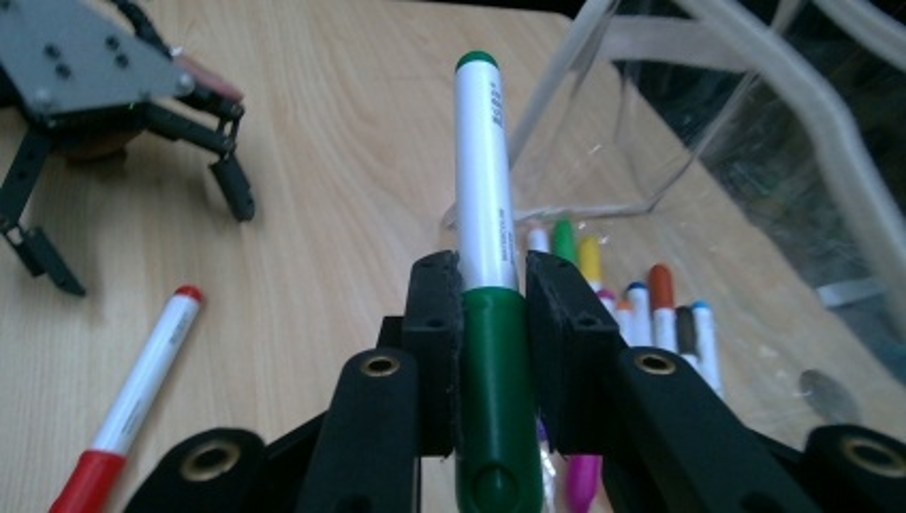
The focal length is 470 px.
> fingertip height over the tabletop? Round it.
The tips are 17 cm up.
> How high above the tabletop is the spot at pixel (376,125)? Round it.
Its height is 0 cm.
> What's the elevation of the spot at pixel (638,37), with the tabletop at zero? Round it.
Its height is 14 cm.
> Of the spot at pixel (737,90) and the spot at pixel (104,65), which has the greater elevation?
The spot at pixel (737,90) is higher.
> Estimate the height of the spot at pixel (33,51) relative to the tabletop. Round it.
Its height is 10 cm.
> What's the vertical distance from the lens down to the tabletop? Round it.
The camera is at 25 cm.
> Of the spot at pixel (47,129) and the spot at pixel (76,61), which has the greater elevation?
The spot at pixel (76,61) is higher.
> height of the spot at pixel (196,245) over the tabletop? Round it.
Its height is 0 cm.
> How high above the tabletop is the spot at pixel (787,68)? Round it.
Its height is 20 cm.
